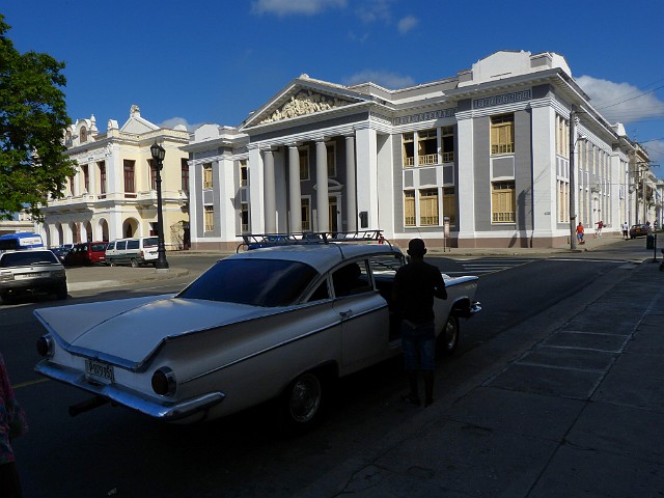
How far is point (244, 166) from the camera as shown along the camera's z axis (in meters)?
49.4

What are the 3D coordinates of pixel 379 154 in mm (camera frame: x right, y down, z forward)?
(3591, -7222, 39938)

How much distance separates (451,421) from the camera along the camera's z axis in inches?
181

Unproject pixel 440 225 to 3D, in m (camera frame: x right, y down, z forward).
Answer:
(7.73, -1.66, 37.44)

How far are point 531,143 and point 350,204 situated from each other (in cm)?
1310

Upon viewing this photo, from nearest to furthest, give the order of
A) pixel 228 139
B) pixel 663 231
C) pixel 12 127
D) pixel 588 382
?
pixel 588 382, pixel 12 127, pixel 228 139, pixel 663 231

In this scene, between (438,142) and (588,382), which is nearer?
(588,382)

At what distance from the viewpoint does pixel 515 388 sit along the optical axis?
17.8 feet

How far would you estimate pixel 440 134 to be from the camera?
122ft

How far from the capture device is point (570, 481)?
11.4 ft

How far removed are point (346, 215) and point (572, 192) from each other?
16.6m

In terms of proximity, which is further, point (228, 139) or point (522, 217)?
point (228, 139)

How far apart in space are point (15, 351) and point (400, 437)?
21.1 feet

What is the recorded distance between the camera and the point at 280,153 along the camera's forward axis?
4469 centimetres

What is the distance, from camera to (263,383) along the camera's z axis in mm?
3932

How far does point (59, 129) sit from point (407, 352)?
28118mm

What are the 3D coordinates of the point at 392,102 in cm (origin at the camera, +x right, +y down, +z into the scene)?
(453, -1096, 3919)

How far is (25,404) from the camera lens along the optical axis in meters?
5.36

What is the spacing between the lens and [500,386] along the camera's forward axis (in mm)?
5496

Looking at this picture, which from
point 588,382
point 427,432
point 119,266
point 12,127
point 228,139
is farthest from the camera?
point 228,139

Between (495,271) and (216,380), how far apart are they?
1675cm

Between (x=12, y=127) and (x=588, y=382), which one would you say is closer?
(x=588, y=382)

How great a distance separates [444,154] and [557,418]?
112 ft
